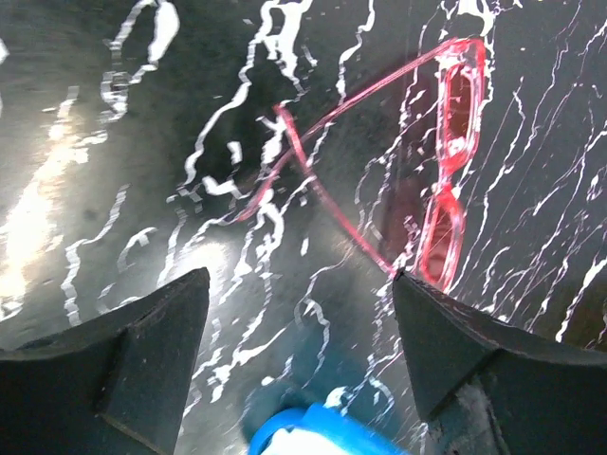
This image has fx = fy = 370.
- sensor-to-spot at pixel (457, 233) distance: 25.8 cm
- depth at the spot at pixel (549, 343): 8.0 cm
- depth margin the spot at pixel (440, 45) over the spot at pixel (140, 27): 4.7 cm
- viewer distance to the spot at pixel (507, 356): 6.8 cm
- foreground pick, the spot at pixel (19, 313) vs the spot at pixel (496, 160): the spot at pixel (19, 313)
